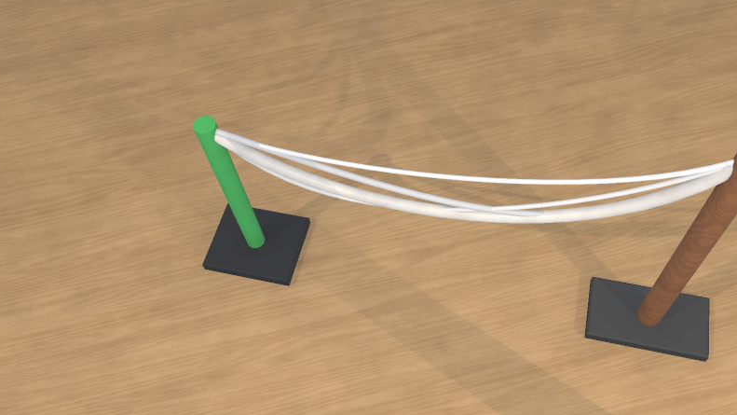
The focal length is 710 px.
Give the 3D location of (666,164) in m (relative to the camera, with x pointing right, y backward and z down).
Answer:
(0.358, -0.842, -0.052)

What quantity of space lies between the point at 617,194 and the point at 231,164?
1.157ft

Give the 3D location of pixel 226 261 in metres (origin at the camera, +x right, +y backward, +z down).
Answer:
(-0.160, -0.803, 0.061)

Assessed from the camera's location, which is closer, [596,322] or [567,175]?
[596,322]

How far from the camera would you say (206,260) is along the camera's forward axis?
0.806m

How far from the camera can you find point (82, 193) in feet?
2.908

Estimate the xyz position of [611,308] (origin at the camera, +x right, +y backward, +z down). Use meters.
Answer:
(0.256, -0.738, 0.106)

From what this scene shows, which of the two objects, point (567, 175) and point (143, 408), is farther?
point (567, 175)

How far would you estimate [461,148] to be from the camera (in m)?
0.877

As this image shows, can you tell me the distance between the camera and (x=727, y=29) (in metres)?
0.945

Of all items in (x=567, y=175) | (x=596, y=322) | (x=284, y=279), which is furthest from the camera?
(x=567, y=175)

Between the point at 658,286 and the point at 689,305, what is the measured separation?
0.095 meters

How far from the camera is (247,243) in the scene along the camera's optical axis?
2.668 feet

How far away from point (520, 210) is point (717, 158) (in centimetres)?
36.4

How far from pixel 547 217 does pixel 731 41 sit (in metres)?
0.514

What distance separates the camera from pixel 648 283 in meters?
0.765

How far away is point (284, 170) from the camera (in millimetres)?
658

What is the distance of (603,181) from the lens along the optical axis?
1.815 ft

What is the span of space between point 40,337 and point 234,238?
0.772ft

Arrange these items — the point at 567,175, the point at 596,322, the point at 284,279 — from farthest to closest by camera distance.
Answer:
the point at 567,175
the point at 284,279
the point at 596,322

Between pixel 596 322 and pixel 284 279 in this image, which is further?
pixel 284 279

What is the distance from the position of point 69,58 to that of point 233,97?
0.842 feet

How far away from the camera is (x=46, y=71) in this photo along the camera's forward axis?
1.000 meters
